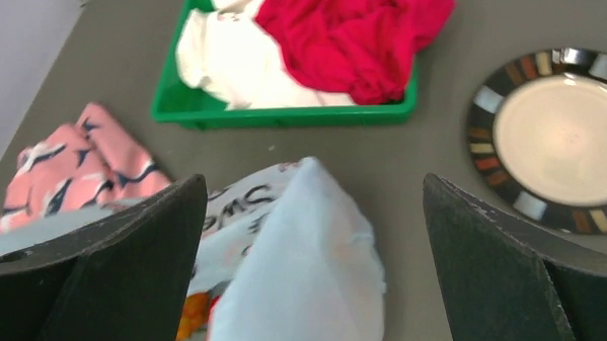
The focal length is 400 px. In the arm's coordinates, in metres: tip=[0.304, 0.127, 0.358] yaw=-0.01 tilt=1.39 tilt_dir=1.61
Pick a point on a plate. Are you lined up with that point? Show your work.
Plate: at (573, 136)
Where the gripper would land if it went straight down: (399, 292)
Gap right in the picture ≈ 0.212 m
Gap up in the picture ≈ 0.156 m
Picture right, in the arm's axes = (cos(yaw), sin(yaw)) = (cos(-0.01), sin(-0.01)) = (1.000, -0.010)
Picture up, in the arm's axes = (-sin(yaw), cos(yaw)) = (0.010, 1.000)
Move = gap right × picture right + gap up × picture up = 0.212 × (1.000, -0.010) + 0.156 × (0.010, 1.000) = (0.214, 0.154) m
New position = tip + move = (0.304, 0.127) + (0.214, 0.154) = (0.518, 0.281) m
Length of the move = √(0.214² + 0.154²) = 0.264 m
Lined up (within 0.02 m)? 0.264 ≥ 0.02, so no
